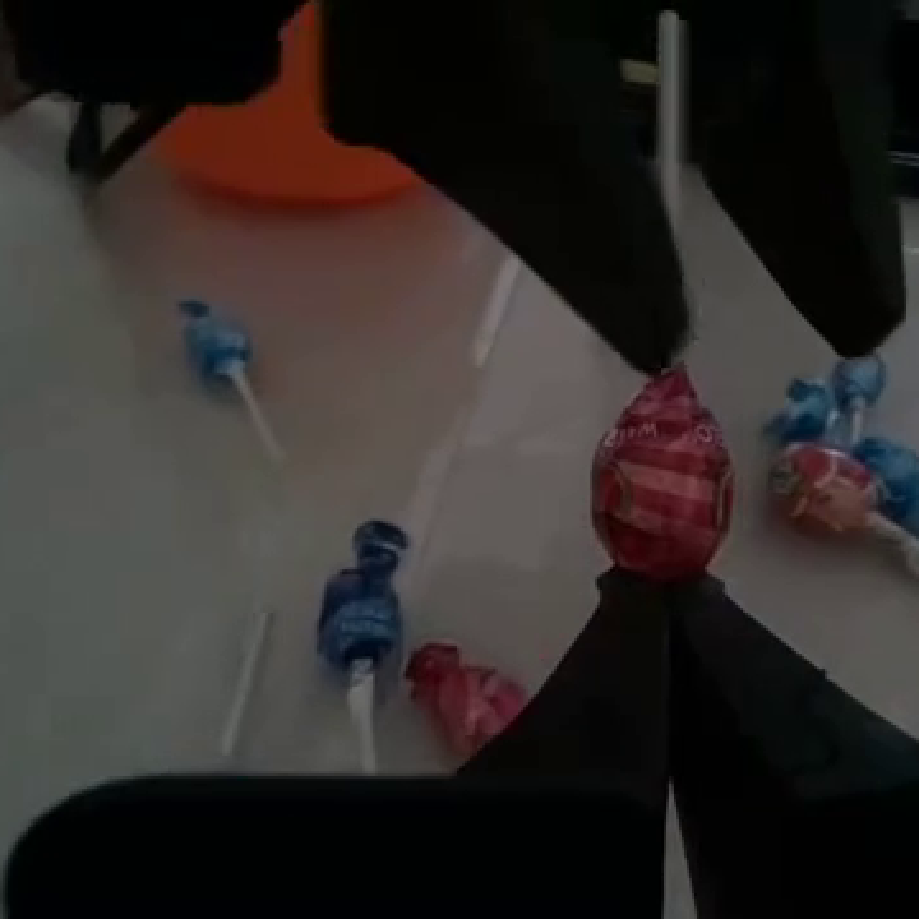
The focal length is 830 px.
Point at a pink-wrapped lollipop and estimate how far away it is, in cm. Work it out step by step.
Position in the image: (662, 473)
Endpoints: (593, 472), (731, 472)
Span in the image = 731 − 593 = 138 px
Physical span ≈ 1.8 cm
Depth = focal length × physical span ÷ span in the image = 830 × 1.8 ÷ 138 = 10.8 cm
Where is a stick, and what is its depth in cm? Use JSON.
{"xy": [363, 710], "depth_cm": 19.0}
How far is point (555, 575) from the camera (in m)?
0.237
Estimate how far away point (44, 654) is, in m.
0.199
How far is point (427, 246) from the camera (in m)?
0.369
